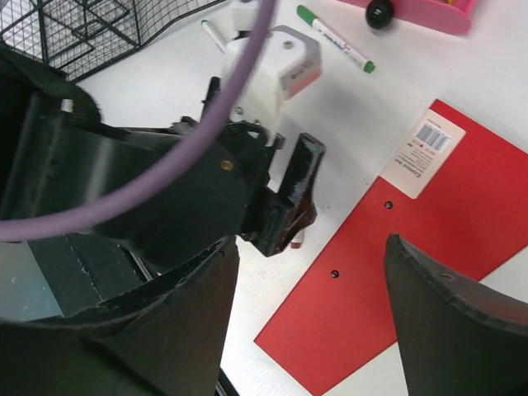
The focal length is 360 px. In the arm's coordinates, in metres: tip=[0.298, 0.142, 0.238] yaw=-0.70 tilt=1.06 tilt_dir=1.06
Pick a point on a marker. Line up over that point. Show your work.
Marker: at (353, 55)
Spot straight below the gripper: (382, 249)
Gap right in the image ≈ -0.023 m
Gap up in the image ≈ 0.208 m
Image right, in the arm's axes = (cos(yaw), sin(yaw)) = (cos(-0.70), sin(-0.70)) = (0.765, -0.644)
Image up, in the arm's axes = (-sin(yaw), cos(yaw)) = (0.644, 0.765)
Move = gap right × image right + gap up × image up = -0.023 × (0.765, -0.644) + 0.208 × (0.644, 0.765) = (0.116, 0.174) m
New position = tip + move = (0.298, 0.142) + (0.116, 0.174) = (0.414, 0.316) m
Distance to move = √(0.116² + 0.174²) = 0.209 m
Lined up to begin with (within 0.02 m)? 0.209 ≥ 0.02, so no
